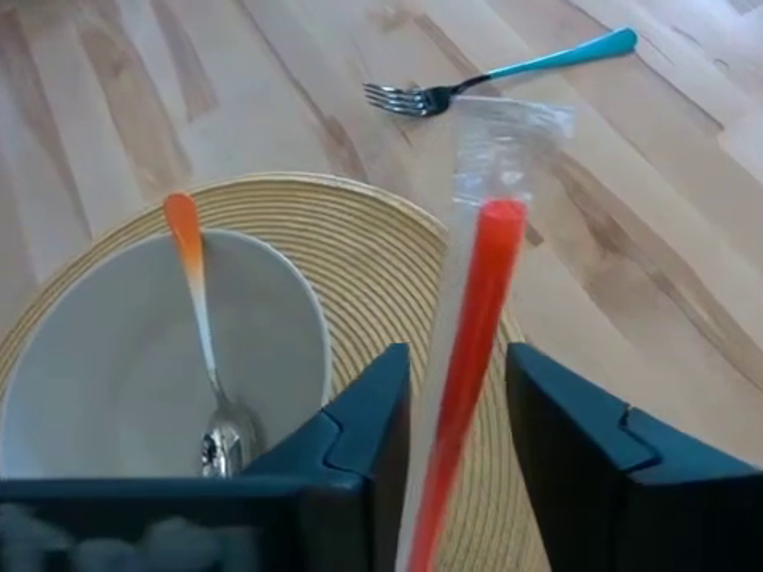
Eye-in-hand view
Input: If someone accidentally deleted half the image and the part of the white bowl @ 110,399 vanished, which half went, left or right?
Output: left
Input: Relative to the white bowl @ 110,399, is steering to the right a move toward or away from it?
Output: away from
